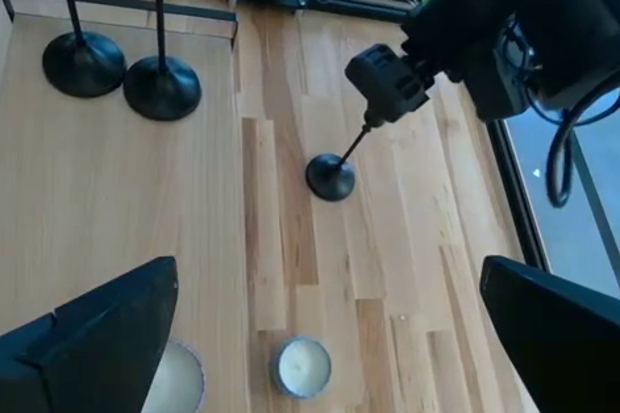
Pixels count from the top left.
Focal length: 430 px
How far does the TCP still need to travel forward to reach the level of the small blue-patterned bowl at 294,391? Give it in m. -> 0.244 m
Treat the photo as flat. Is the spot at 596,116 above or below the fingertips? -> above
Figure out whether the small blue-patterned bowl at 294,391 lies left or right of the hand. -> left
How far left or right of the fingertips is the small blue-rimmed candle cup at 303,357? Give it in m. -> left: 0.005 m
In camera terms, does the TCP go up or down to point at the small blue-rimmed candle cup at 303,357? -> down
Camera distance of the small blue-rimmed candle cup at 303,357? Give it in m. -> 0.457 m
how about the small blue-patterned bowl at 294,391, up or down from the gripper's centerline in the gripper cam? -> down
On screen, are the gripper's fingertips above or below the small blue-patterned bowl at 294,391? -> above
